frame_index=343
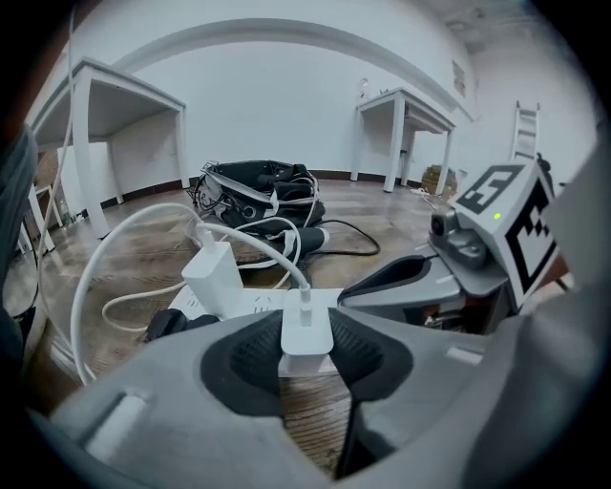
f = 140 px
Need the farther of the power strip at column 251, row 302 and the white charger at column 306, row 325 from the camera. The power strip
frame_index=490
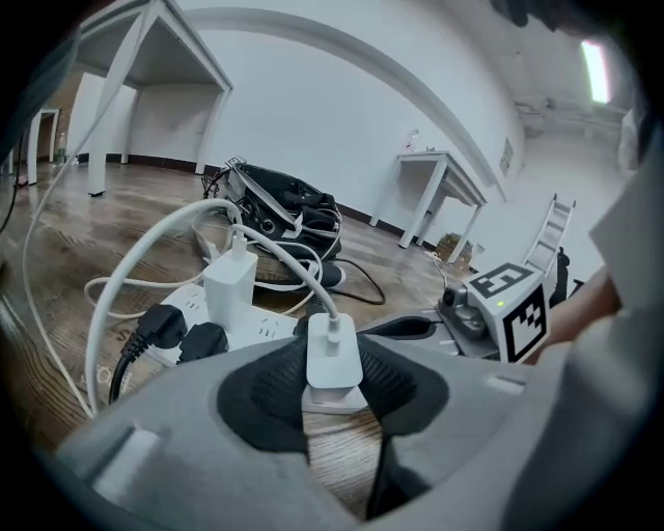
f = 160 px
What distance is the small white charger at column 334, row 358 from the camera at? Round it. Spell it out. Eight centimetres
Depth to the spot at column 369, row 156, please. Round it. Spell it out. One hundred twenty-four centimetres
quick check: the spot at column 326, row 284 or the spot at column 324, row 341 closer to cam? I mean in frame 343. The spot at column 324, row 341
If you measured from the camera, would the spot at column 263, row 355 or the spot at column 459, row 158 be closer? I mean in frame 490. The spot at column 263, row 355
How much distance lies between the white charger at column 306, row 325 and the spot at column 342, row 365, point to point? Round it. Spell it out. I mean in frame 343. Three centimetres
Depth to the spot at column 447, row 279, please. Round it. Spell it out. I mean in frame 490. Eighty-two centimetres
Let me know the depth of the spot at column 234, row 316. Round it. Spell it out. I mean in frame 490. Twelve centimetres
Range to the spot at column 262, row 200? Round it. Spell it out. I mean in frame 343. Thirty centimetres
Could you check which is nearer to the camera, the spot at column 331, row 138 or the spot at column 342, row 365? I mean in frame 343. The spot at column 342, row 365
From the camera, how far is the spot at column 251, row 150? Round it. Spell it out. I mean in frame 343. One hundred ten centimetres
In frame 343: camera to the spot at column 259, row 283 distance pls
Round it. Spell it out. Twenty-one centimetres
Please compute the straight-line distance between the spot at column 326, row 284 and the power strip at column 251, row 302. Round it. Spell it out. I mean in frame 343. Eleven centimetres
